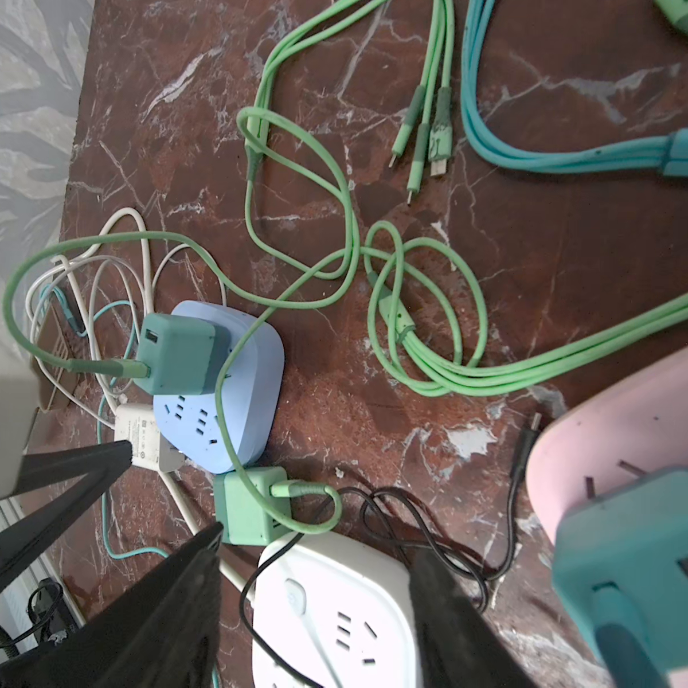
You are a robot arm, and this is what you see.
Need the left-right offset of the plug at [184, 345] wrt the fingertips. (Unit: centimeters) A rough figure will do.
7 cm to the left

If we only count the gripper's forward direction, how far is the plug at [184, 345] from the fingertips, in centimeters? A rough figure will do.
13 cm

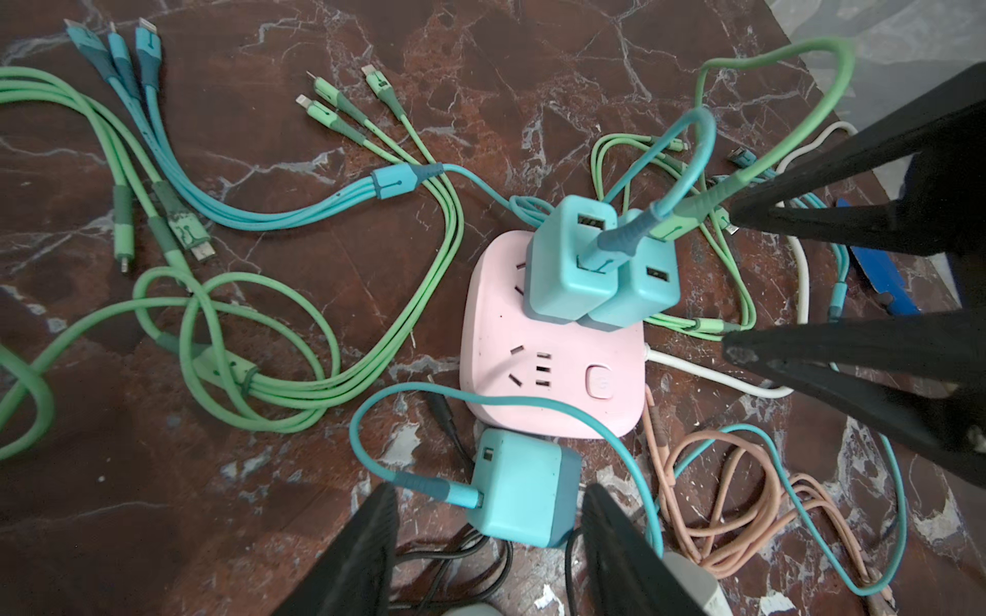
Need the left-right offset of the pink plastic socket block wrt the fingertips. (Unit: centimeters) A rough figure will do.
4 cm to the right

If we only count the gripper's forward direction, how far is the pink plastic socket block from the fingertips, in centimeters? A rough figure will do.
8 cm

